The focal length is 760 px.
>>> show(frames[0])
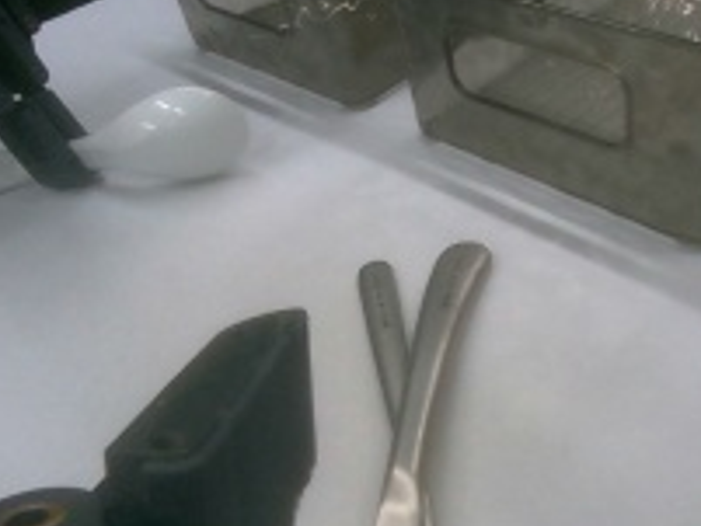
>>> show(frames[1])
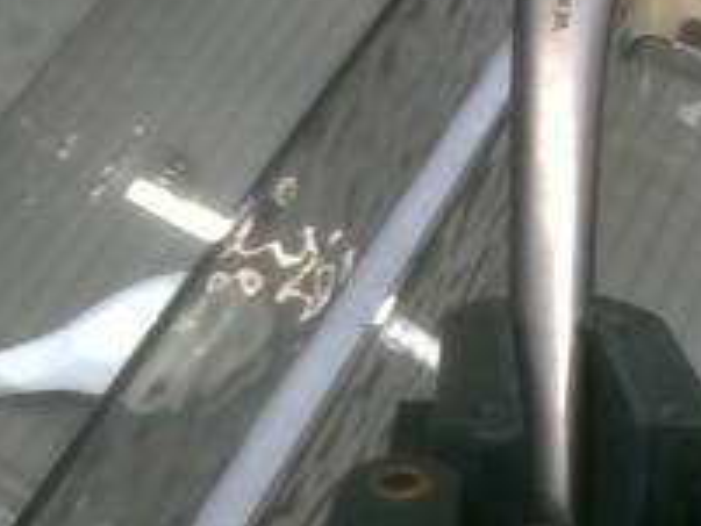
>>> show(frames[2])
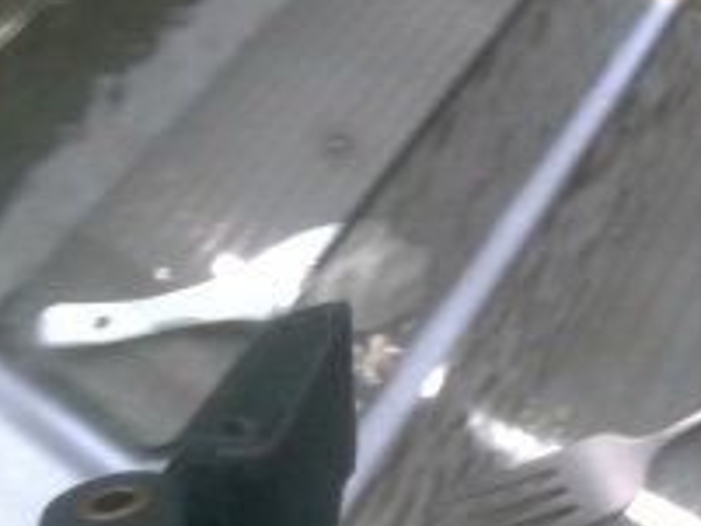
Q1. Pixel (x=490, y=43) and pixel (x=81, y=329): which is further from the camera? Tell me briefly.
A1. Pixel (x=81, y=329) sits farther back.

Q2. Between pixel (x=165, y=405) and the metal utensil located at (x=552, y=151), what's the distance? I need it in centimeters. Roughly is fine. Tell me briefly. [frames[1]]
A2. Around 13 cm.

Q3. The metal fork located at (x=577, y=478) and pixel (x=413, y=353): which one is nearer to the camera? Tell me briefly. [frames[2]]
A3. Looks like the metal fork located at (x=577, y=478).

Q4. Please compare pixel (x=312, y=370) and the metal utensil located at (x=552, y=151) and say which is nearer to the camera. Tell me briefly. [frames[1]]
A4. The metal utensil located at (x=552, y=151) is closest.

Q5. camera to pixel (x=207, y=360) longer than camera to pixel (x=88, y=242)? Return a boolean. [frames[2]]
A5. false

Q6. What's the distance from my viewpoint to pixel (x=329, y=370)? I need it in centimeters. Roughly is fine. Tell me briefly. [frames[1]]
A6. 24 cm, roughly.

